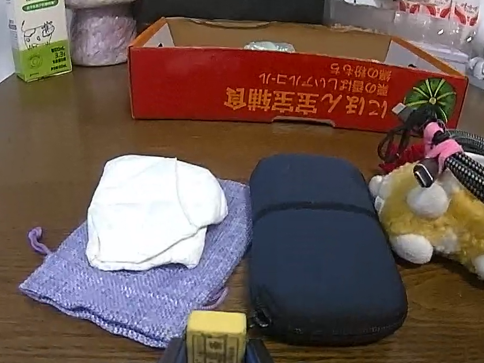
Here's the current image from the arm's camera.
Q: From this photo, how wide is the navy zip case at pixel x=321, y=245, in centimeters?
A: About 6.9cm
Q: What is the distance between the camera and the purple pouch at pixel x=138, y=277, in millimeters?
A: About 203mm
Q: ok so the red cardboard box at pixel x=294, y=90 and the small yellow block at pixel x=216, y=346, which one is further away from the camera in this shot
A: The red cardboard box
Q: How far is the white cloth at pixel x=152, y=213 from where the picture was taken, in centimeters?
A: About 23.5cm
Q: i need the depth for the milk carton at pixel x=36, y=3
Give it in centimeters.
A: About 47.3cm
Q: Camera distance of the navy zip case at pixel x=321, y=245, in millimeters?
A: About 194mm
